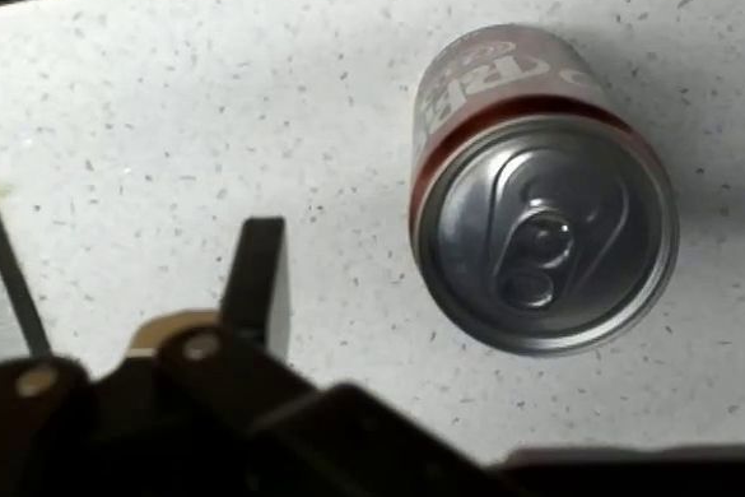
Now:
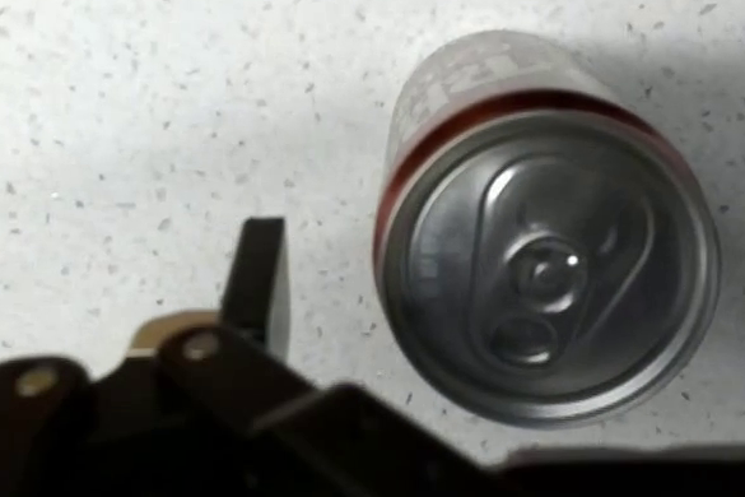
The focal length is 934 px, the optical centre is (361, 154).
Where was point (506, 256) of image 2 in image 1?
[513, 226]
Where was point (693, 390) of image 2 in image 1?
[674, 325]
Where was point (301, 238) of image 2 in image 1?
[338, 204]
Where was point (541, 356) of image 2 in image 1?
[543, 301]
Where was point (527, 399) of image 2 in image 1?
[533, 334]
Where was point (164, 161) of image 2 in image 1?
[220, 140]
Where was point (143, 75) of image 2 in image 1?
[200, 68]
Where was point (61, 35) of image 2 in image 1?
[130, 34]
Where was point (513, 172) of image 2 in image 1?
[519, 161]
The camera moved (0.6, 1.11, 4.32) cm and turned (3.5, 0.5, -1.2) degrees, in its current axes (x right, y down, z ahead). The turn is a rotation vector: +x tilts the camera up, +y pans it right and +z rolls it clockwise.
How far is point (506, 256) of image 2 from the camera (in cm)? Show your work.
Same point in image 1: (513, 226)
Lens distortion: small
Without the rotation = (513, 226) rotated by (-3.5, -0.5, 1.2) degrees = (503, 287)
Parallax in y = 287 - 256 = 31 px
Pixels from centre = 287 - 154 = 133 px
Depth = (focal length × move down - pixels from centre × move ahead) / parallax = (934 × 1.11 - 133 × 4.32) / 31 = (1036.74 - 574.56) / 31 = 462.18 / 31 = 14.9 cm
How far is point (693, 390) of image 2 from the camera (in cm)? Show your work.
Same point in image 1: (674, 325)
Lens distortion: small
Without the rotation = (674, 325) rotated by (-3.5, -0.5, 1.2) degrees = (665, 391)
Parallax in x = 665 - 693 = -28 px
Pixels from centre = 665 - 361 = 304 px
Depth = (focal length × move right - pixels from centre × move ahead) / parallax = (934 × 0.6 - 304 × 4.32) / (-28) = (560.4 - 1313.28) / (-28) = -752.88 / (-28) = 26.9 cm
